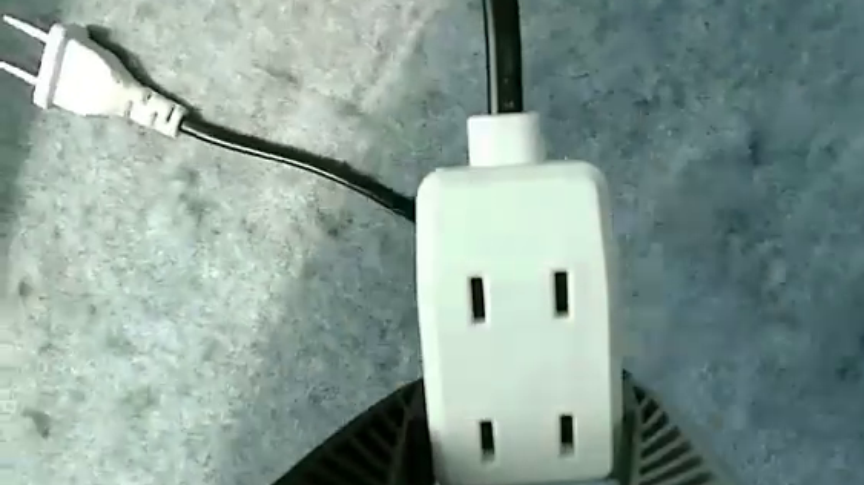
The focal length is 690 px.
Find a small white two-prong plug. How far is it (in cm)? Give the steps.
Position in the image: (80, 77)
Opposite edges: (83, 115), (99, 45)
Size in the image = √((99 - 83)² + (115 - 45)²) = 72 px
True size ≈ 2.0 cm
Depth = focal length × true size / size in the image = 690 × 2.0 / 72 = 19.2 cm
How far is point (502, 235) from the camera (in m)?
0.110
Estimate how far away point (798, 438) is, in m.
0.233
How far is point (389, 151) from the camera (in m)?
0.205
